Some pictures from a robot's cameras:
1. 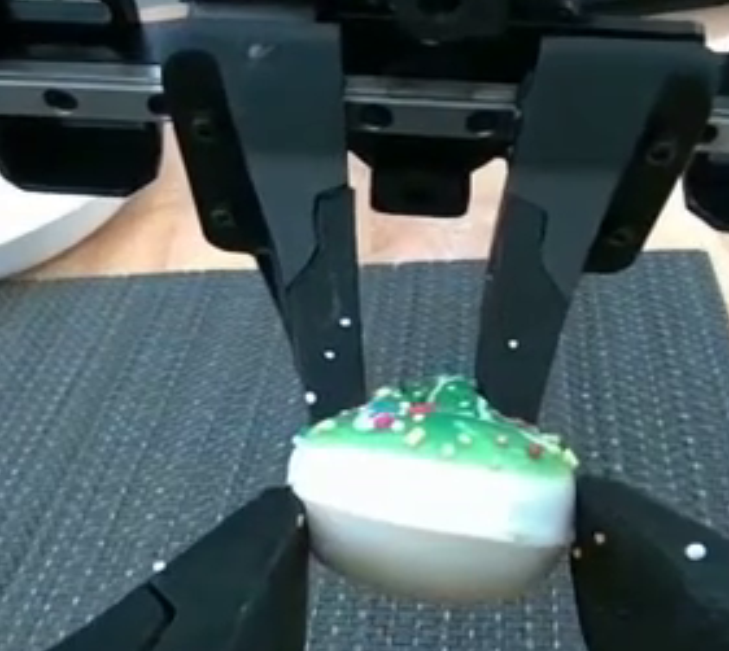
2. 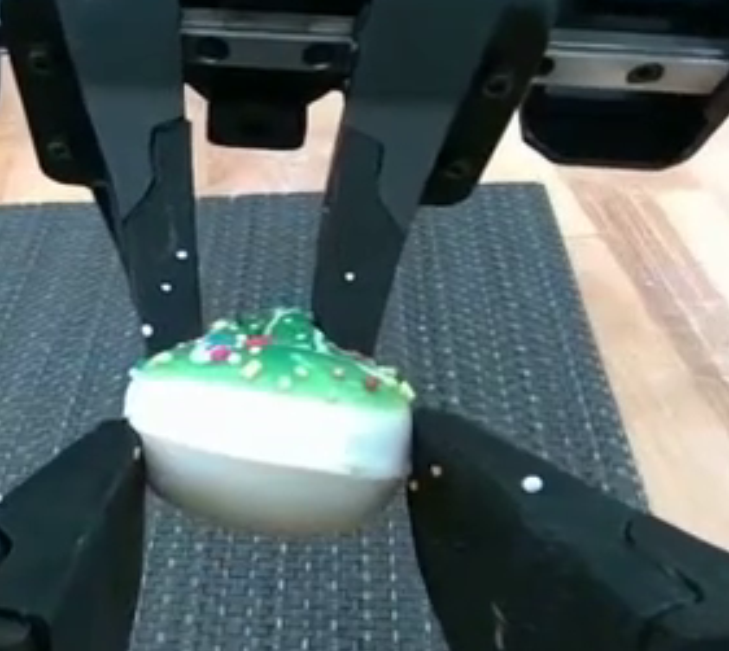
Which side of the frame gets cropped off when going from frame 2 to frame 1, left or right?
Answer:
right
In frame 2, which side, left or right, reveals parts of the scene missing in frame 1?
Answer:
right
